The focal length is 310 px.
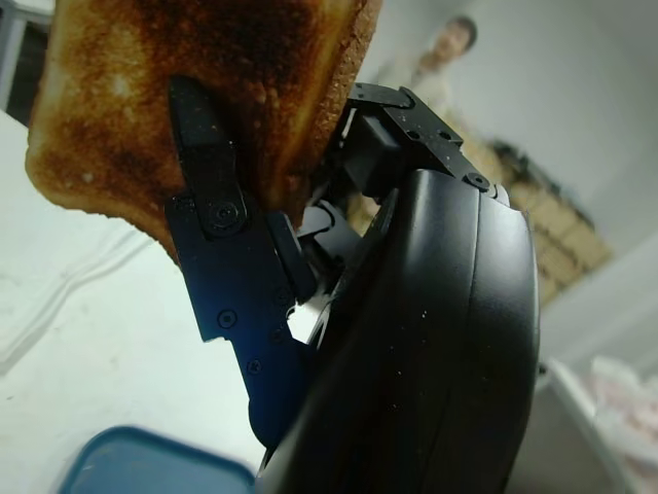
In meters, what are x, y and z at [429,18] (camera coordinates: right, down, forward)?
(0.913, -1.830, 2.510)

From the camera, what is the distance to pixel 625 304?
7.792 ft

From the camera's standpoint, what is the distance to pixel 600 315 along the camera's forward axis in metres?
2.431

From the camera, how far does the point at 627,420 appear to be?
0.931 m

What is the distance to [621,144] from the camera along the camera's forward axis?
238.4cm

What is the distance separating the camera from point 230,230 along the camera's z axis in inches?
2.75

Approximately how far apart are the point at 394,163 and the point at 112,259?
40.6 centimetres

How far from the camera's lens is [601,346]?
8.051 feet

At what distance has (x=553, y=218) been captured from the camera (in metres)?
2.390

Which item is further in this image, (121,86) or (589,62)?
(589,62)

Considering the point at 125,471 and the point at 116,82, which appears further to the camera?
the point at 125,471

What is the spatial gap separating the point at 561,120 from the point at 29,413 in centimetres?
325.6

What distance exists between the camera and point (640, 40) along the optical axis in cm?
219.1

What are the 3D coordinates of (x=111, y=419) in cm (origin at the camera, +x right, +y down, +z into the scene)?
(-17.9, 15.4, 26.4)

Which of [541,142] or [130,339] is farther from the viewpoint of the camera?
[541,142]

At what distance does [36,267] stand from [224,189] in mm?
375

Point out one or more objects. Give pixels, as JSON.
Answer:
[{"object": "person", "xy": [447, 46]}, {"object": "toast", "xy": [265, 87]}]

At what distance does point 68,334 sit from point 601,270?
3.268 meters
